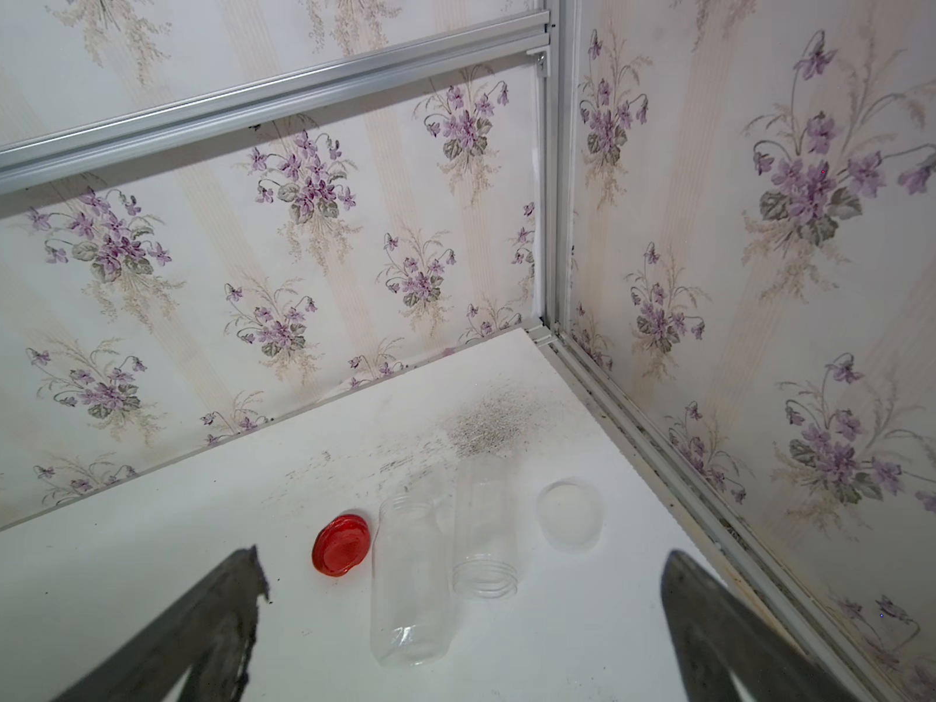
forward fingertip travel left to the red lid @ 342,544 (millimeters) = 246
the red lid @ 342,544 horizontal offset from tool tip (millimeters) = left: 135
